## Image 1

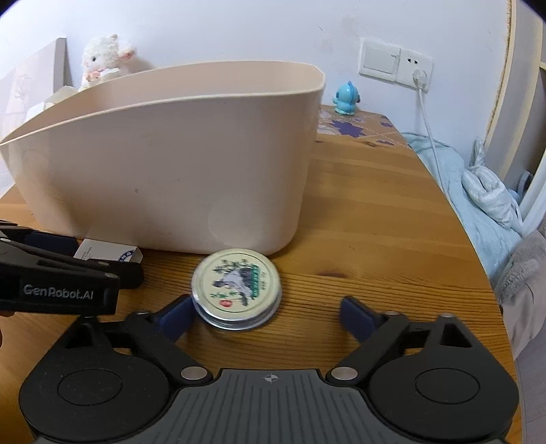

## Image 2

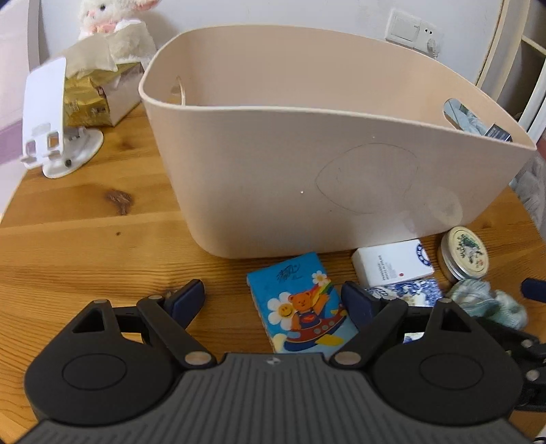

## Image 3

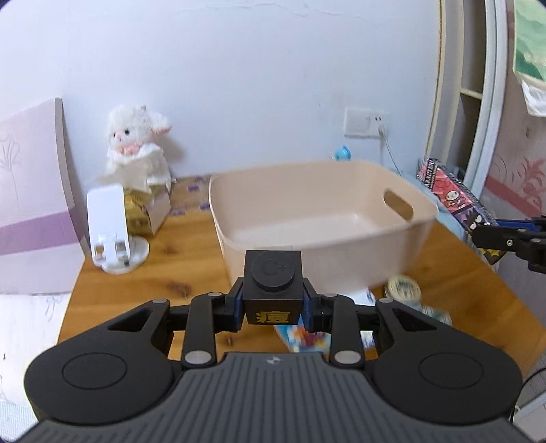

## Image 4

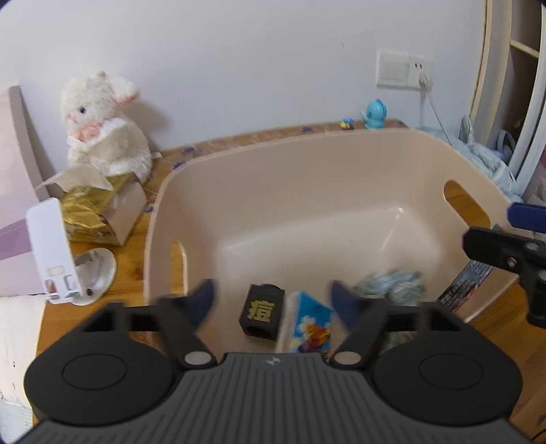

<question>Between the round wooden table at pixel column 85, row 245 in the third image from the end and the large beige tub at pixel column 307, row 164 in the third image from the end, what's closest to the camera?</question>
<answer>the large beige tub</answer>
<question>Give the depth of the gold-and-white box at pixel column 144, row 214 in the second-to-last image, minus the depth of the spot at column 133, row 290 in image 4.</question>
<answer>14.4 cm</answer>
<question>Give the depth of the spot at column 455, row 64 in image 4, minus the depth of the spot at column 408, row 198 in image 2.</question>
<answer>33.2 cm</answer>
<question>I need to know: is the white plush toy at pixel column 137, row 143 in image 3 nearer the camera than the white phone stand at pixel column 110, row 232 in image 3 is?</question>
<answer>no</answer>
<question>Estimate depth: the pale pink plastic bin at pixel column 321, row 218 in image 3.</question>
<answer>around 47.7 cm</answer>
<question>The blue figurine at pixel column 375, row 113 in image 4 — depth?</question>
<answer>around 47.3 cm</answer>
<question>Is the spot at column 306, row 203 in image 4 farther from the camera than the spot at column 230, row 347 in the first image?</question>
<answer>yes</answer>
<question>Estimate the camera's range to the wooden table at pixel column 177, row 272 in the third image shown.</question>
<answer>around 36.3 cm</answer>
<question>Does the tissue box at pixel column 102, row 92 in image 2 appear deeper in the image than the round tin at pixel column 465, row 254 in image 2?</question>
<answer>yes</answer>
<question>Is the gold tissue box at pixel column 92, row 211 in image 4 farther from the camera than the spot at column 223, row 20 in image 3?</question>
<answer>no</answer>
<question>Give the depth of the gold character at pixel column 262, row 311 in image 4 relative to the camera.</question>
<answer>around 21.0 cm</answer>
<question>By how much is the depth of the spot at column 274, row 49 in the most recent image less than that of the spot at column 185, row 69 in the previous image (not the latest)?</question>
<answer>10.3 cm</answer>
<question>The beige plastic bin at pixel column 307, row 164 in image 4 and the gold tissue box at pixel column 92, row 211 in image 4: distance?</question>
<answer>around 28.4 cm</answer>
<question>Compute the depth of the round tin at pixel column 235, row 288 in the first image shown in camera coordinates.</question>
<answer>around 13.4 cm</answer>
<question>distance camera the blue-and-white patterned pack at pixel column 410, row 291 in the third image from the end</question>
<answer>around 14.7 cm</answer>
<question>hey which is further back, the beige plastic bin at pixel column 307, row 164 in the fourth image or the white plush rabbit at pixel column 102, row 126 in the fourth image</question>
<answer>the white plush rabbit</answer>
